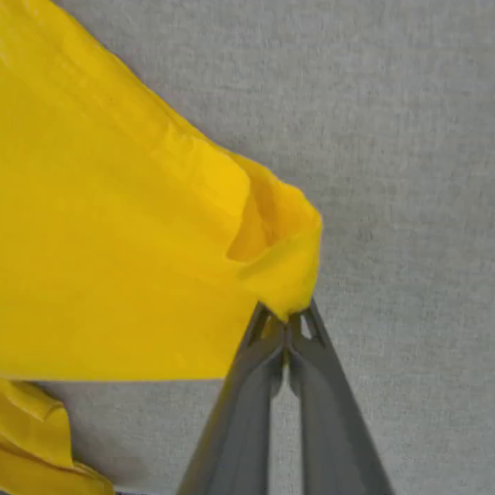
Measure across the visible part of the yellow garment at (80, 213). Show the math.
True size ≈ 15.9 cm
Edges: (80, 26), (80, 379)
Size in the image = 379 − 26 = 353 px
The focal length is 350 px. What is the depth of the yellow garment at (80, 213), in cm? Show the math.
Depth = focal length × true size / size in the image = 350 × 15.9 / 353 = 15.8 cm
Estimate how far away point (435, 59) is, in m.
0.151
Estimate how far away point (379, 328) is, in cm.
16.4
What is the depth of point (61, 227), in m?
0.154
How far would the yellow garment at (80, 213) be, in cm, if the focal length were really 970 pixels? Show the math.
Depth = focal length × true size / size in the image = 970 × 15.9 / 353 = 43.7 cm
